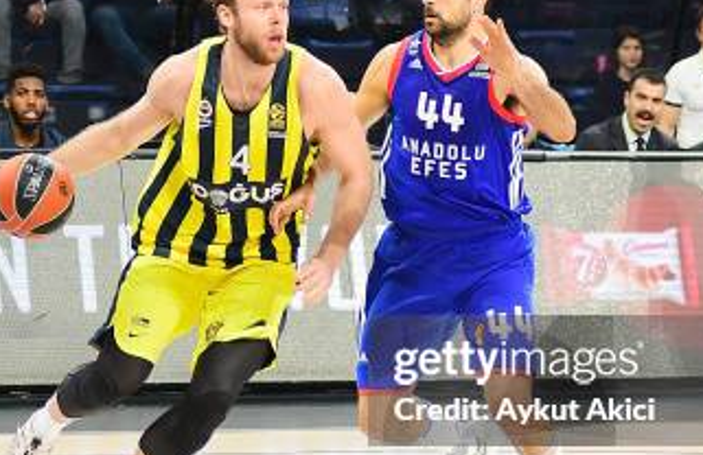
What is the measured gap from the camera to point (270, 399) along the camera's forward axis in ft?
48.0

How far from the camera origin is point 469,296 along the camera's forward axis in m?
10.2

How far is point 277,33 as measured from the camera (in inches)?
378

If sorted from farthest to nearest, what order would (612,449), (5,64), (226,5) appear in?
1. (5,64)
2. (612,449)
3. (226,5)

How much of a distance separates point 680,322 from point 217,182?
5878 millimetres

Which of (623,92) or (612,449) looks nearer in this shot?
(612,449)

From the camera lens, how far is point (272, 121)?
9638 millimetres

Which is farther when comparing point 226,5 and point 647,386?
point 647,386

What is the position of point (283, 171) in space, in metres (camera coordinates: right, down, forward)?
(-0.24, -0.20, 9.69)

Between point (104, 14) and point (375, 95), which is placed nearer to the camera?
point (375, 95)

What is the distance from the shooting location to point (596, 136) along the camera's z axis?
1560 centimetres

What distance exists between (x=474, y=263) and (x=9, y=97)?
222 inches

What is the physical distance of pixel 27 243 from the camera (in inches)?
559

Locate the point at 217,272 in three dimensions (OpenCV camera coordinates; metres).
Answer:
(-0.47, 0.16, 9.70)

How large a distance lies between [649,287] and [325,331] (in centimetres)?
179

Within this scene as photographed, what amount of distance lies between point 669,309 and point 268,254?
5.62 meters

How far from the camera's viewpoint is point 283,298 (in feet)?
32.1

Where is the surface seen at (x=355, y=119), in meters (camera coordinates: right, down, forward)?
(0.02, -0.38, 9.77)

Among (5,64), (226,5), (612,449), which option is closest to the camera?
(226,5)

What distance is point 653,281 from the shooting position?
49.1 feet

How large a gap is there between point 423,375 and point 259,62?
1923mm

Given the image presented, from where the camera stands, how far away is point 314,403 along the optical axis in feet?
47.9

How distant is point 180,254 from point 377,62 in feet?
3.78
